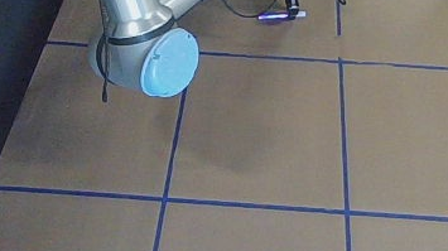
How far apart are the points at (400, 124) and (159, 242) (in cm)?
61.9
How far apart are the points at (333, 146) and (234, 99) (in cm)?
27.1
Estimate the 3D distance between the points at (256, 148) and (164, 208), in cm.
24.6
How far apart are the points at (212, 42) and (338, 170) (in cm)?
48.1
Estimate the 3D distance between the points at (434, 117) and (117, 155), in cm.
76.7
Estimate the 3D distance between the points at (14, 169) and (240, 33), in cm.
64.9
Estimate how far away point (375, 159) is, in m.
1.078
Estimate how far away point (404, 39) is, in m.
1.284
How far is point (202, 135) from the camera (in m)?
1.114
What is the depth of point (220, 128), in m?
1.123
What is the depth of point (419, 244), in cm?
96.8
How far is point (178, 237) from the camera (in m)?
0.976
